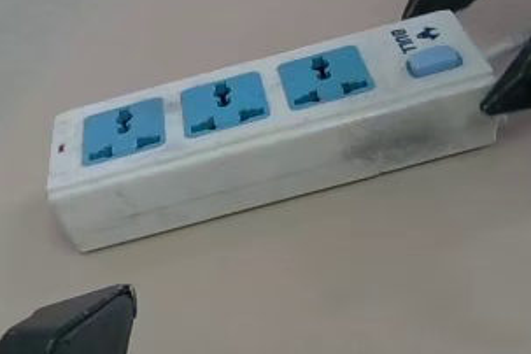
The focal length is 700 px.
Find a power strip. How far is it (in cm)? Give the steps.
Position in the image: (374, 102)
Opposite edges: (48, 189), (491, 71)
Size in pixels = √((491 - 48)² + (189 - 71)²) = 458 px
Actual size ≈ 17.0 cm
Depth = focal length × actual size / size in pixels = 700 × 17.0 / 458 = 26.0 cm
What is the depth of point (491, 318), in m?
0.225
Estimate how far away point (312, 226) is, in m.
0.269
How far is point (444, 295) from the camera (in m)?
0.235
